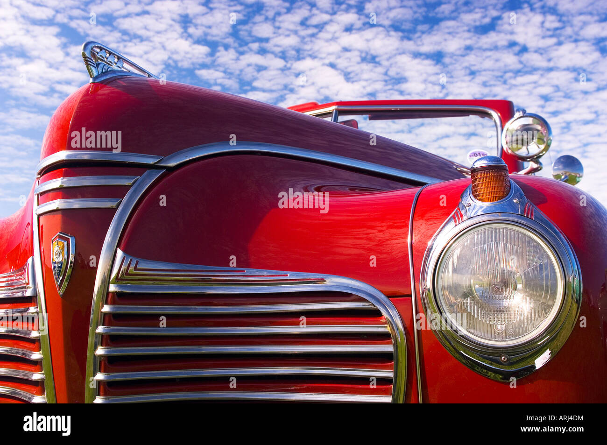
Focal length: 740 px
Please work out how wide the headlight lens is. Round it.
The headlight lens has a width of 17 cm.
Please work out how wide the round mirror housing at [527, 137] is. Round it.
The round mirror housing at [527, 137] has a width of 12 cm.
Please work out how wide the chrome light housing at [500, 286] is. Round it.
The chrome light housing at [500, 286] has a width of 21 cm.
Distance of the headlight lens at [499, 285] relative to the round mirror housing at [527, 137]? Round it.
Measured in 3D, the distance from the round mirror housing at [527, 137] to the headlight lens at [499, 285] is 92 cm.
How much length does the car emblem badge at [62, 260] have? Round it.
Based on the photo, the length of the car emblem badge at [62, 260] is estimated at 10 cm.
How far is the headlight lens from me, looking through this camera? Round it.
From where the picture was taken, the headlight lens is about 98 cm away.
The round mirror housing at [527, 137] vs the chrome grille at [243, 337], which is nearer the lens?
Of the round mirror housing at [527, 137] and the chrome grille at [243, 337], nearest the camera position is the chrome grille.
